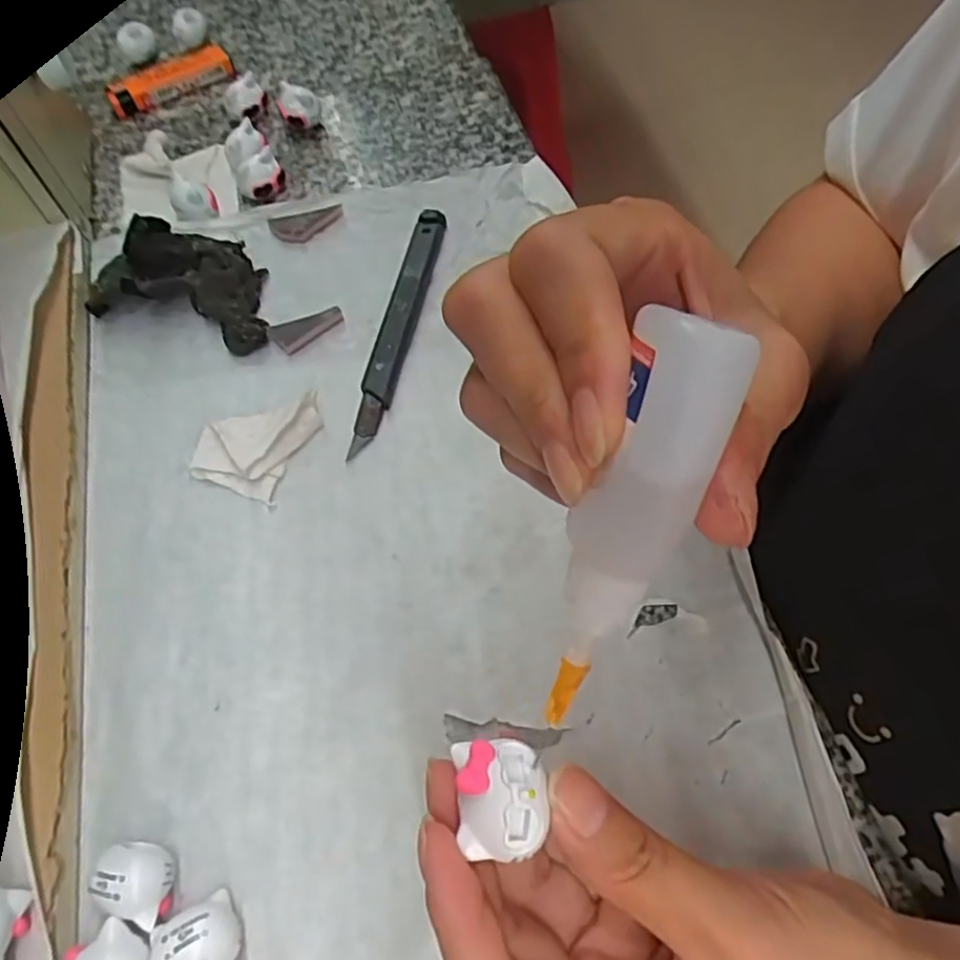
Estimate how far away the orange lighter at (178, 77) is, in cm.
43.6
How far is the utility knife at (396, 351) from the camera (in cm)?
33.8
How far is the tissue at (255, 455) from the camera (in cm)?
30.9
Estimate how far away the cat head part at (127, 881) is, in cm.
22.3
